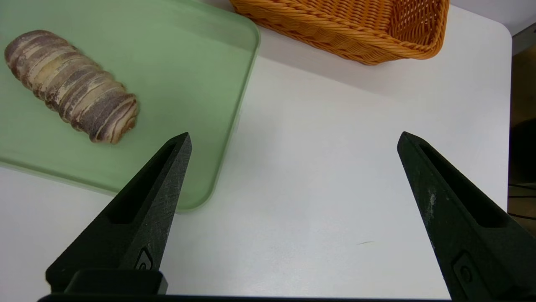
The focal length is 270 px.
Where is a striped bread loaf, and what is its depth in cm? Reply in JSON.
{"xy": [71, 85], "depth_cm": 28.1}
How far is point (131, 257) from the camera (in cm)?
6.6
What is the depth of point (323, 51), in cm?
39.2
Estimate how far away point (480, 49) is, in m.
0.44
